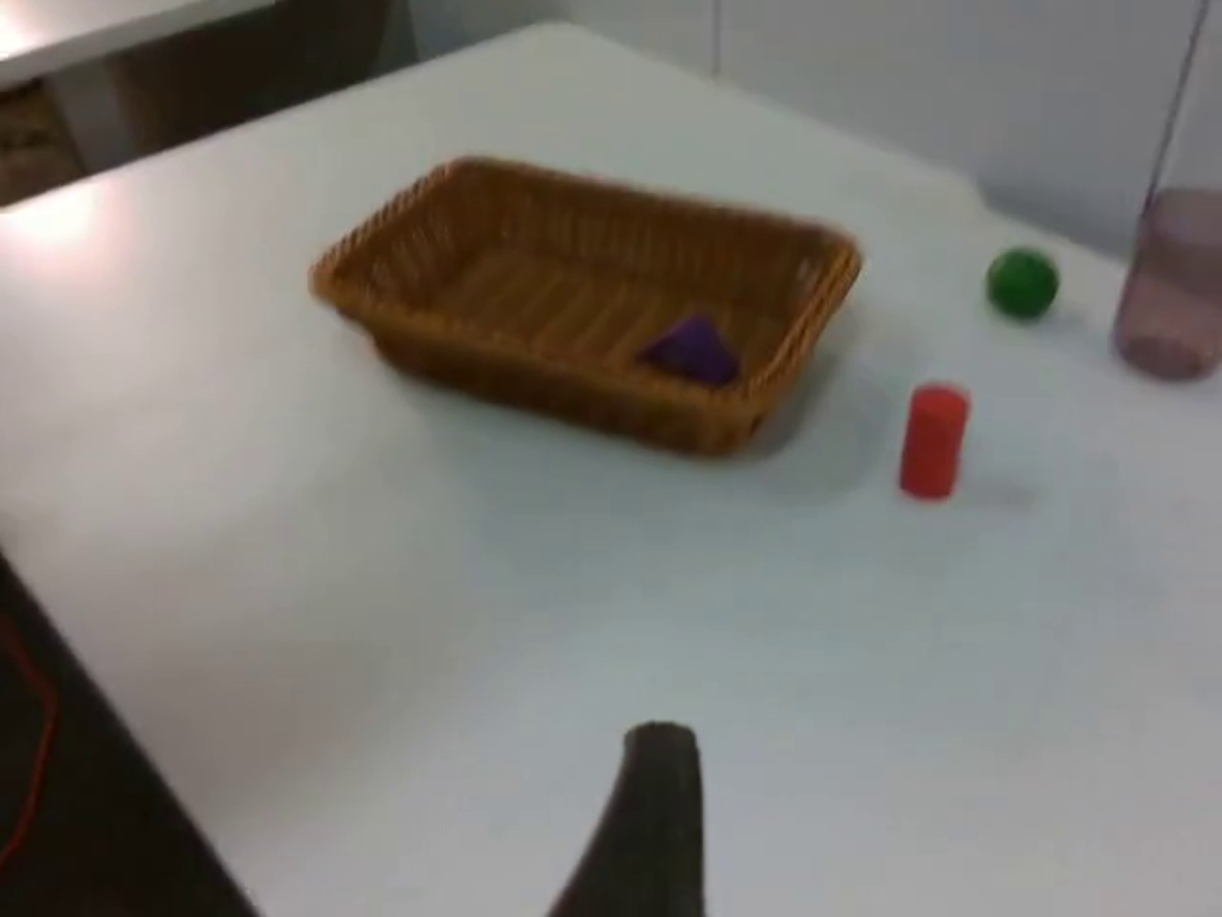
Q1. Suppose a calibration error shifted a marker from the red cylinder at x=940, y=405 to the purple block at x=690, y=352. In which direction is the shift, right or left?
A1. left

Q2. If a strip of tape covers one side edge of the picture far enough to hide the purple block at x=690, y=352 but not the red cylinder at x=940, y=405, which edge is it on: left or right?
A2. left

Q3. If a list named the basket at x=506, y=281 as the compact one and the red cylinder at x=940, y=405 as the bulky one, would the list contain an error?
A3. yes

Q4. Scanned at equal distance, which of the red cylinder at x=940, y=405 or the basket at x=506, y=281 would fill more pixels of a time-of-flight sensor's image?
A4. the basket

